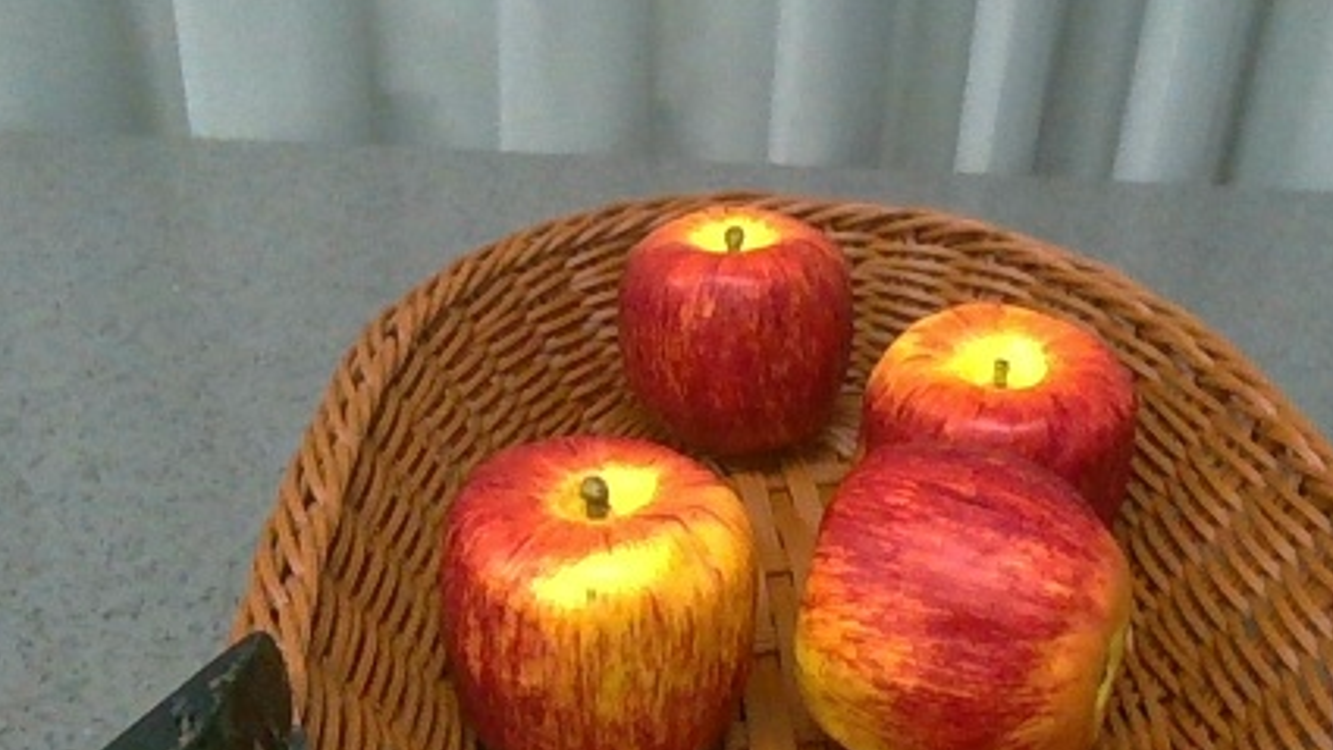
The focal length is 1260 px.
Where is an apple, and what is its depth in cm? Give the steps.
Position in the image: (594, 607)
Edge pixels: (443, 616), (754, 616)
Size in the image = 754 - 443 = 311 px
Real size ≈ 6.2 cm
Depth = focal length * real size / size in the image = 1260 * 6.2 / 311 = 25.1 cm
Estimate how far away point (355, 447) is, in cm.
29.0
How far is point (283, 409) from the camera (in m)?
0.42
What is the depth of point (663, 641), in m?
0.24
